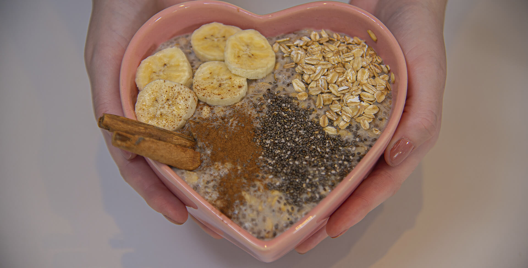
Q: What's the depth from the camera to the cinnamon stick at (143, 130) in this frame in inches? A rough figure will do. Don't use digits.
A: Eight inches
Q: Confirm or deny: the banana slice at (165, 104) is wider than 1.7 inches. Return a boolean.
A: False
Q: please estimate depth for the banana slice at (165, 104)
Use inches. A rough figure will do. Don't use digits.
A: Nine inches
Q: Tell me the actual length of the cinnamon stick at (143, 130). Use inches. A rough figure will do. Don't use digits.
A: Two inches
